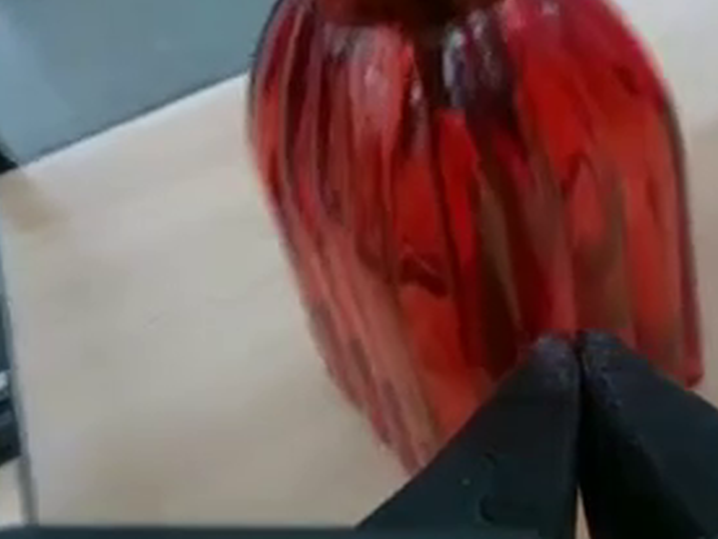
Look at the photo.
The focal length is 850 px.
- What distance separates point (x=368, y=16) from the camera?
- 9.6 cm
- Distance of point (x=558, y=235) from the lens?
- 10.6 cm
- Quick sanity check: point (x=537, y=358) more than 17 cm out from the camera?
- no
